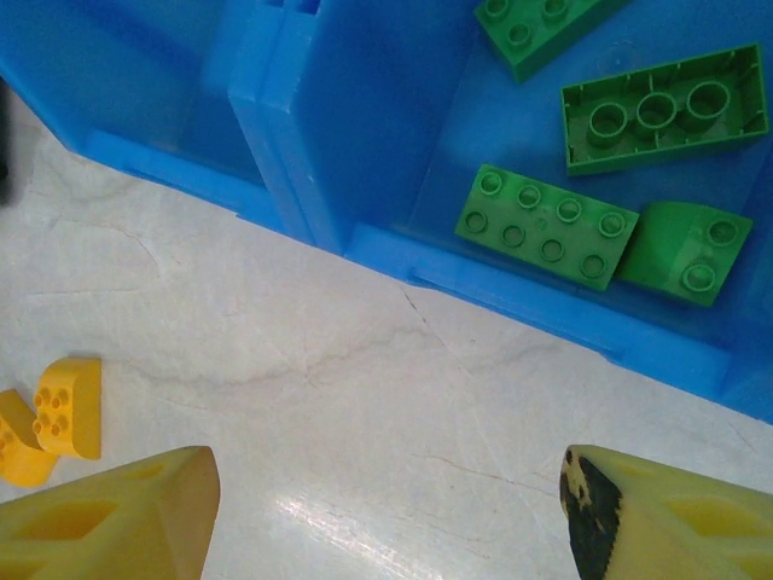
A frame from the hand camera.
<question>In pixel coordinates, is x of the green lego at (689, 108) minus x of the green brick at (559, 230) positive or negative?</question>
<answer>Positive.</answer>
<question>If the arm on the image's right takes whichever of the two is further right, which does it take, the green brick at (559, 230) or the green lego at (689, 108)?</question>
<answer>The green lego.</answer>
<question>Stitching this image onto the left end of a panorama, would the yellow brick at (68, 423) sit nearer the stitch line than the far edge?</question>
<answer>No.</answer>
